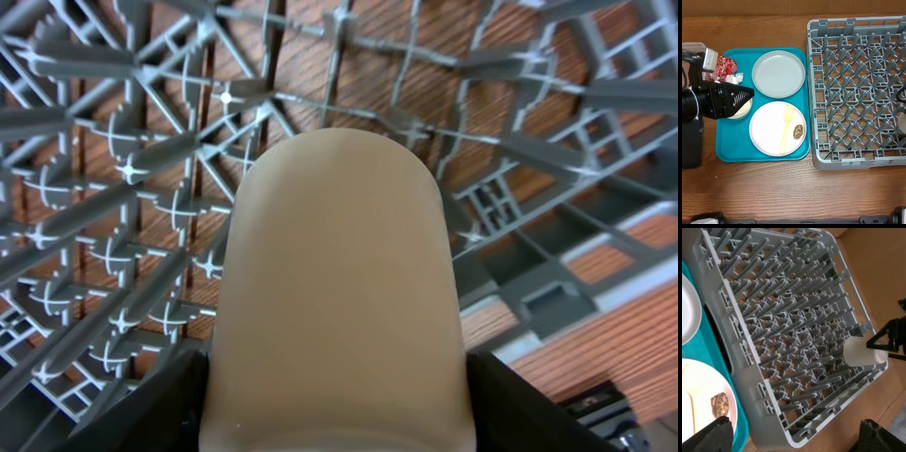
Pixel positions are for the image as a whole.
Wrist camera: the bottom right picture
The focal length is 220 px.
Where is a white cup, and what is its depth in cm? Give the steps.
Position in the image: (857, 352)
Opposite edges: (865, 337), (865, 365)
Apparent size = 365 - 337 = 28 px
Real size ≈ 6.5 cm
Depth = focal length * real size / apparent size = 220 * 6.5 / 28 = 51.1 cm
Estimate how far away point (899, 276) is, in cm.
89.5
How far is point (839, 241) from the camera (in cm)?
100.0
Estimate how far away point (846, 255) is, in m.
1.00
